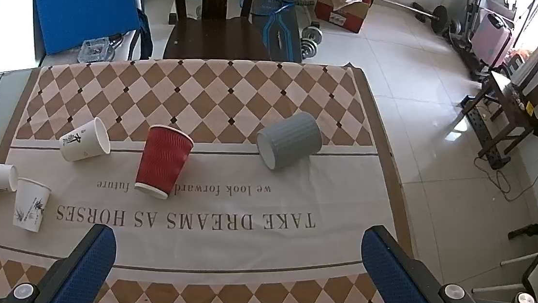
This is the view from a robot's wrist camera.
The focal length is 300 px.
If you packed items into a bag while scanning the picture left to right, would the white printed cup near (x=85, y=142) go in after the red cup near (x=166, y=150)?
no

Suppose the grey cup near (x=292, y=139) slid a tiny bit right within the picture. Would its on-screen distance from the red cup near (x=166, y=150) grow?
yes

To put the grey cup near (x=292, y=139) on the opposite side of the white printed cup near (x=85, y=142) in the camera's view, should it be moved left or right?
left

